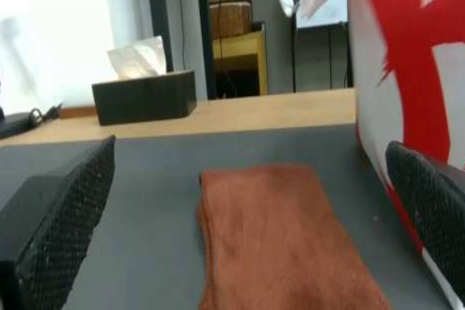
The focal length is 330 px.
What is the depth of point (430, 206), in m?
0.10
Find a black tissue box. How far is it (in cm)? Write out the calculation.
Position in the image: (152, 98)
Edges: (96, 106), (194, 92)
Span in pixels = sqrt((194 - 96)^2 + (106 - 92)^2) = 99 px
Real span: about 24.0 cm
Distance = focal length * real span / span in pixels = 330 * 24.0 / 99 = 80.0 cm
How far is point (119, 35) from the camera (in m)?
0.95
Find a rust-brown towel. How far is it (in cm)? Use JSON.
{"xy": [288, 282], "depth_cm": 20.5}
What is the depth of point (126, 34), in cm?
99.1
